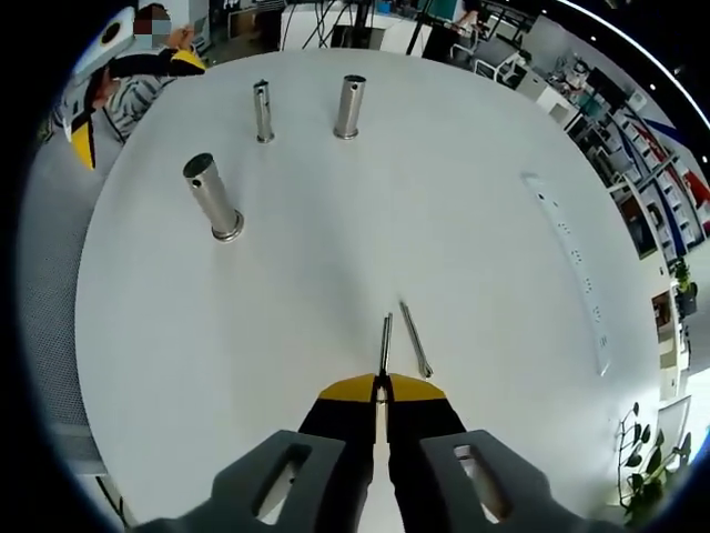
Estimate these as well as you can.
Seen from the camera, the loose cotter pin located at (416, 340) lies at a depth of 15 centimetres.
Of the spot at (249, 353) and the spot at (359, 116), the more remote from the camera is the spot at (359, 116).
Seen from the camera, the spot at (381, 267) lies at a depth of 16 centimetres.
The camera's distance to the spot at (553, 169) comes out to 31 centimetres.
